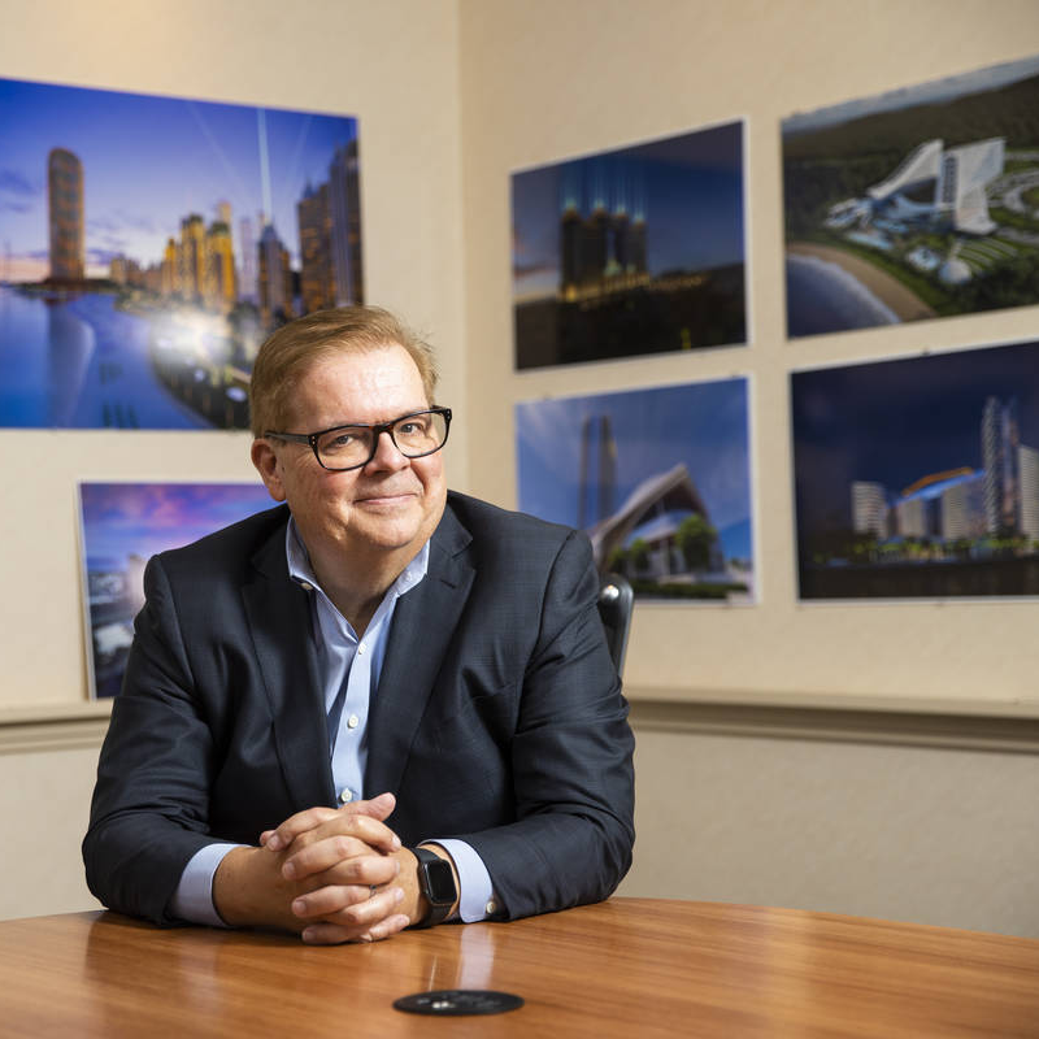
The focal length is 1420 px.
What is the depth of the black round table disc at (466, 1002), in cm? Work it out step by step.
Edges: (393, 1002), (524, 1002)
True span ≈ 11.8 cm
Span in pixels = 524 − 393 = 131 px
Depth = focal length × true span ÷ span in pixels = 1420 × 11.8 ÷ 131 = 127.9 cm
